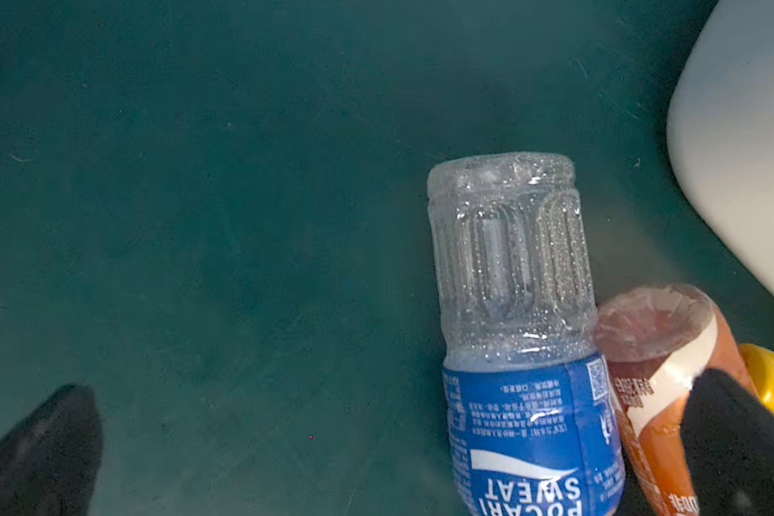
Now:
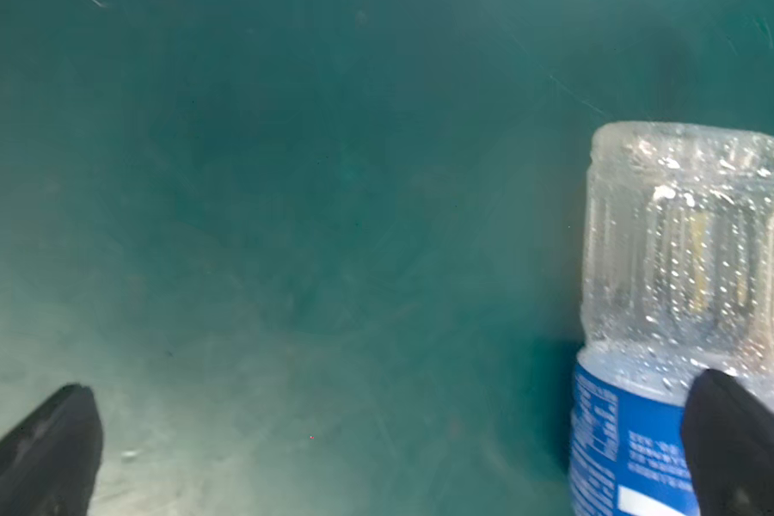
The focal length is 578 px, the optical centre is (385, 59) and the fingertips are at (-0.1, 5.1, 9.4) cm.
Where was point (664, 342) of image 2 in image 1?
[478, 325]
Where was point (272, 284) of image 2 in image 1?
[182, 348]
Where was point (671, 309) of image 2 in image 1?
[481, 298]
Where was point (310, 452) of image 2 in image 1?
[231, 480]
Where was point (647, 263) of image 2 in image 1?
[462, 268]
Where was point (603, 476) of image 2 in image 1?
[460, 446]
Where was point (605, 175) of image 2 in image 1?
[434, 207]
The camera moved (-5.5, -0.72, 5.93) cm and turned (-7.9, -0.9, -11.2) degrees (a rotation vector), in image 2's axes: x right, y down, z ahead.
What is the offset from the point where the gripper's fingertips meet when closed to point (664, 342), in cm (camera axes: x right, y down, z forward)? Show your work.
Same point in image 1: (478, 325)
Lens distortion: small
Without the rotation = (478, 325) rotated by (7.9, 0.9, 11.2) degrees = (439, 247)
Shift in x = 439 - 664 = -225 px
Pixels from centre = 439 - 385 = 54 px
Depth = (focal length * move right - pixels from centre * move ahead) / shift = (578 * (-5.5) - 54 * 5.93) / (-225) = (-3179 - 320.22) / (-225) = -3499.22 / (-225) = 15.6 cm
Right of the camera: about 7.5 cm
Down from the camera: about 7.1 cm
Offset = (right, down, depth) - fingertips = (7.5, 7.1, 15.6) - (-0.1, 5.1, 9.4) = (7.6, 2.0, 6.2) cm
Would the fingertips close on that exact spot? no
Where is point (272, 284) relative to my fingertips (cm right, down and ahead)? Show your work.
Same point in image 1: (182, 348)
Lens distortion: small
Without the rotation = (182, 348) rotated by (7.9, 0.9, 11.2) degrees = (161, 213)
Shift in x = 161 - 272 = -111 px
Pixels from centre = 161 - 385 = -224 px
Depth = (focal length * move right - pixels from centre * move ahead) / shift = (578 * (-5.5) - (-224) * 5.93) / (-111) = (-3179 - (-1328.32)) / (-111) = -1850.68 / (-111) = 16.7 cm
Right of the camera: about -3.3 cm
Down from the camera: about 6.0 cm
Offset = (right, down, depth) - fingertips = (-3.3, 6.0, 16.7) - (-0.1, 5.1, 9.4) = (-3.2, 0.9, 7.3) cm
Would the fingertips close on that exact spot? no
